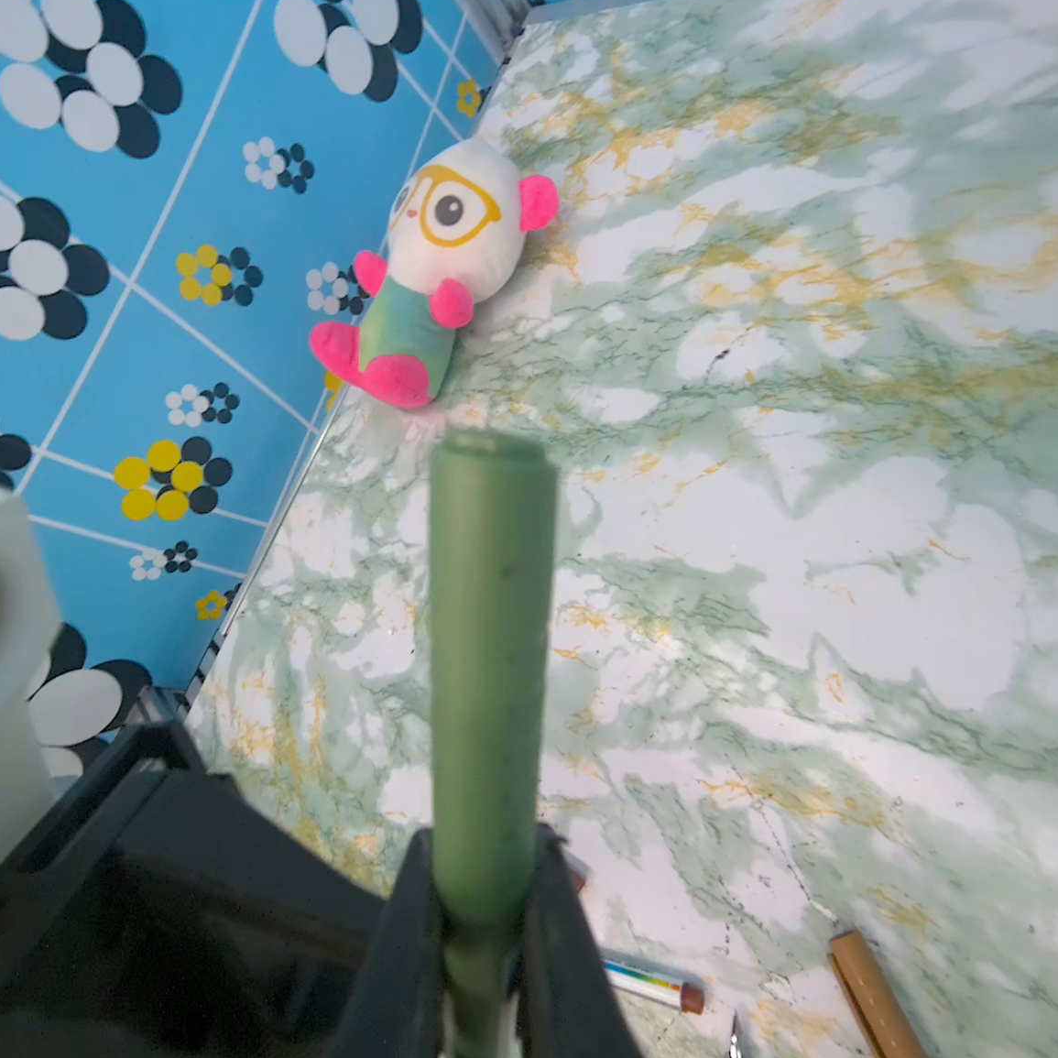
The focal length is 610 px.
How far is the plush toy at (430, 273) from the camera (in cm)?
41.0
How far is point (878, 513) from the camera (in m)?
0.283
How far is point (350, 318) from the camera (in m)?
0.625
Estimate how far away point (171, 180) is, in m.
0.482
